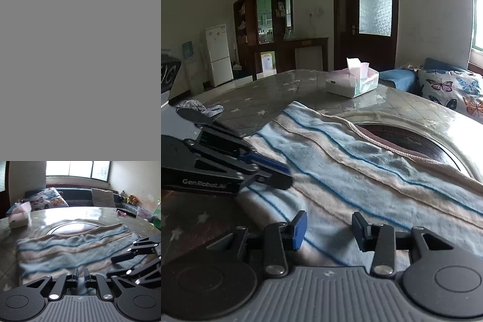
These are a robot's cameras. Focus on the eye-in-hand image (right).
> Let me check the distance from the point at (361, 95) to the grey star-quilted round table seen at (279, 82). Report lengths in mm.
298 millimetres
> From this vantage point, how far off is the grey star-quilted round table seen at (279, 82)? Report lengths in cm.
57.5 centimetres
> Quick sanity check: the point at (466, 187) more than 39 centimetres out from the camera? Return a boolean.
False
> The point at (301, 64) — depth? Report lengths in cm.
264.6 centimetres
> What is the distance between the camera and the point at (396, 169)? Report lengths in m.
0.226 metres
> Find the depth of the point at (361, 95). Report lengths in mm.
435 millimetres
